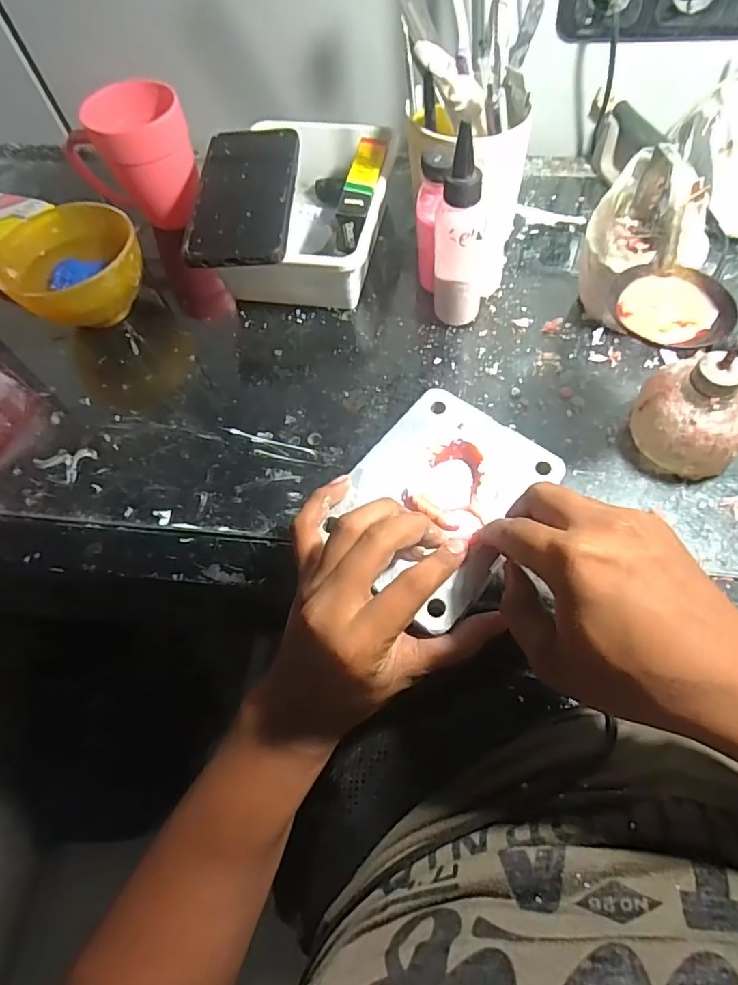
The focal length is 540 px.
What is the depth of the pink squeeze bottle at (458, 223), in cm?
39.8
